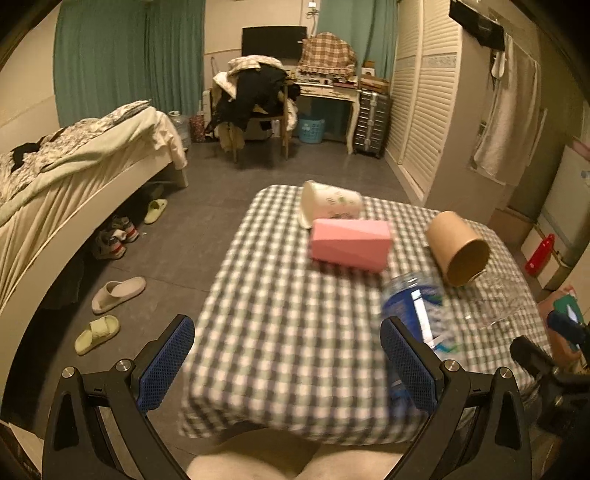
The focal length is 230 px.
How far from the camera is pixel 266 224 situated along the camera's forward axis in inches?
13.59

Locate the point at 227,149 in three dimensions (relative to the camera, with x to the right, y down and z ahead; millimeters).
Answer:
(-535, -922, 1837)

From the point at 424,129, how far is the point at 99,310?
7.320 ft

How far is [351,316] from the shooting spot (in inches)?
9.29

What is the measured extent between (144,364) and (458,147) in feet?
4.838

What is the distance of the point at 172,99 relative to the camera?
238.7 cm

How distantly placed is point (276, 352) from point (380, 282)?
0.160 metres

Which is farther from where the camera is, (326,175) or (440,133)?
(326,175)

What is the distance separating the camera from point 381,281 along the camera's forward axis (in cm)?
27.5

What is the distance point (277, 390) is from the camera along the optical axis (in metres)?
0.174

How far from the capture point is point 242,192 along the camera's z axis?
1.462m

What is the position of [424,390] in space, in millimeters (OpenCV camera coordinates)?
(51, 51, 61)

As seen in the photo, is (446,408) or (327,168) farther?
(327,168)

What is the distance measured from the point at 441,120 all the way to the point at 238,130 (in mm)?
1536

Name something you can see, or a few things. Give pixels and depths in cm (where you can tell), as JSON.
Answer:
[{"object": "clear cup", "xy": [494, 299]}, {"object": "water bottle", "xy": [417, 307]}, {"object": "brown cup", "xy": [457, 247], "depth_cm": 23.3}, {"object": "pink cup", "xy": [350, 240], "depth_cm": 25.8}, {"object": "white cup", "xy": [330, 205], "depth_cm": 30.7}, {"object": "checked table", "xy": [280, 332], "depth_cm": 22.0}]

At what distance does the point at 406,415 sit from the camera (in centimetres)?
15.1

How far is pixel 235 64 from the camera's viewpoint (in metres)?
1.138

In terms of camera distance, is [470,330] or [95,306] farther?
[95,306]
